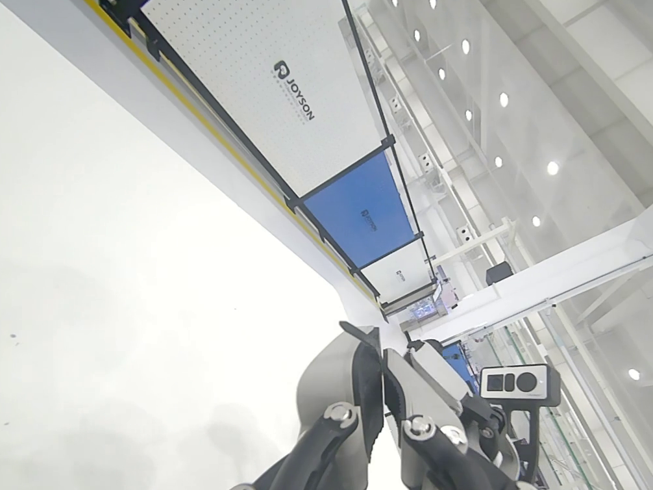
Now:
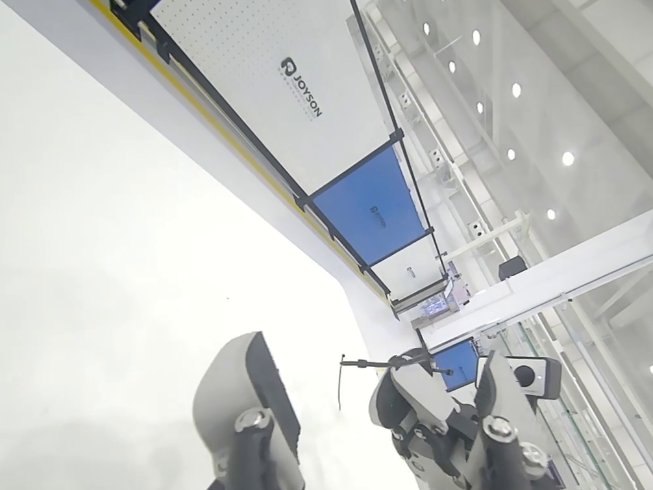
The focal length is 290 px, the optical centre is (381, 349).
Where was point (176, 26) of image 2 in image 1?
[167, 25]
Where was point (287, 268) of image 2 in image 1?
[287, 276]
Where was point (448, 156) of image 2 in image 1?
[437, 161]
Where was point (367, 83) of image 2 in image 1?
[360, 89]
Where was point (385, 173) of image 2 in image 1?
[376, 178]
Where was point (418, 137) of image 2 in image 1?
[408, 141]
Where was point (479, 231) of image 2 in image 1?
[467, 236]
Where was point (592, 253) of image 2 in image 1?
[575, 261]
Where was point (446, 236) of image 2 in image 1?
[435, 240]
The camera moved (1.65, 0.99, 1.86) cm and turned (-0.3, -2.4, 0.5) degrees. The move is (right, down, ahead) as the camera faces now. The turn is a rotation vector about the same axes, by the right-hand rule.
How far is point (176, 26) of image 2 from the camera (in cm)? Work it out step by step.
In image 1: (167, 25)
Lens distortion: too large to triangulate
Depth: about 133.6 cm
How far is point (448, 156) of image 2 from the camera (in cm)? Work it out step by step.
In image 1: (437, 161)
Lens distortion: small
With the camera's turn undone = (437, 161) rotated by (0.3, 2.4, -0.5) degrees = (448, 157)
Disparity in y = 157 - 156 = 1 px, too small to triangulate
Depth: about 581.4 cm
